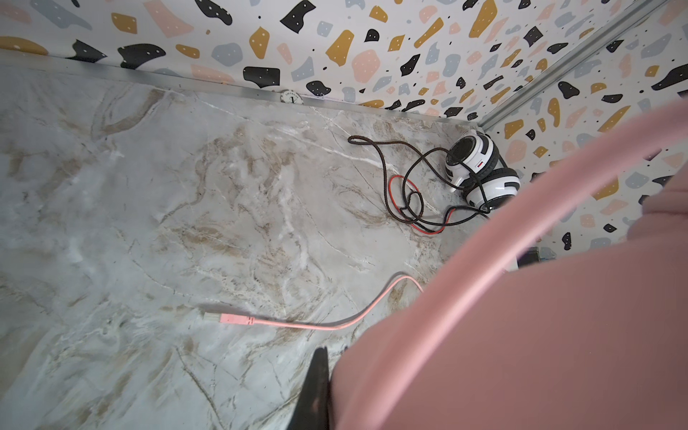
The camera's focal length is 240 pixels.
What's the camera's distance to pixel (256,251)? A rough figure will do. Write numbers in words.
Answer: twenty-nine centimetres
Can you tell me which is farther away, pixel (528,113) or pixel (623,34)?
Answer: pixel (528,113)
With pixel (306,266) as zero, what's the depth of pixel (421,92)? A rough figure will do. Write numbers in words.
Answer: twenty-one centimetres
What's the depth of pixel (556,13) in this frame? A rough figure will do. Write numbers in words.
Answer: forty-four centimetres
